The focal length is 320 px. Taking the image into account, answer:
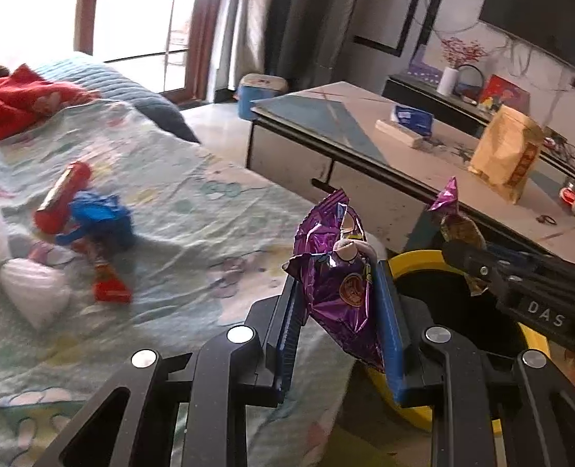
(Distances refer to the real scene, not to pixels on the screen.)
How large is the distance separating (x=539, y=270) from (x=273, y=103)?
0.961m

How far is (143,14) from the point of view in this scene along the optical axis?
54.15 inches

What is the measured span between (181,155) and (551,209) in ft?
3.619

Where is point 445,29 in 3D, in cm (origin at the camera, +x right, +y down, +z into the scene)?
(107.4, -142.8, 171.4)

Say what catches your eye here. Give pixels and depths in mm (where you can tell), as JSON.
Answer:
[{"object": "crumpled purple foil wrapper", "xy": [344, 280], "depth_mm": 106}, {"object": "red wrapper", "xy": [107, 280], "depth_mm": 213}, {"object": "TV", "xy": [564, 12], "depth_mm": 1063}, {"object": "yellow-rimmed bin", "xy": [411, 407]}, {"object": "blue wrapper", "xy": [99, 217], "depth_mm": 227}, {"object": "red tube", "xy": [63, 197], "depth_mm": 264}]

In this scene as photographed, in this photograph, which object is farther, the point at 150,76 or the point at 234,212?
the point at 150,76

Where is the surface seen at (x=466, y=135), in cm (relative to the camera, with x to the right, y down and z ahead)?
(75.9, -41.4, 117.1)

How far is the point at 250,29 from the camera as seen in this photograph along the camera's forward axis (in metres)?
1.645

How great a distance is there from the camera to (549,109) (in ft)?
4.933

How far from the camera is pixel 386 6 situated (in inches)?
73.75

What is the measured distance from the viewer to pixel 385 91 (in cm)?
184.7

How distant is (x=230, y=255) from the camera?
0.282 m

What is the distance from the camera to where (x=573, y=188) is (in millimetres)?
880

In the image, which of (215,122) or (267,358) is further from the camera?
(215,122)

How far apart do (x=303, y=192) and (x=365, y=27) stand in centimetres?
186.5

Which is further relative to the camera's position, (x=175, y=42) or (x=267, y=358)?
(x=175, y=42)

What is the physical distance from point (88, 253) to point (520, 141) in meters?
0.953

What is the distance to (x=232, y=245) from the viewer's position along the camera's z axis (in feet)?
0.959
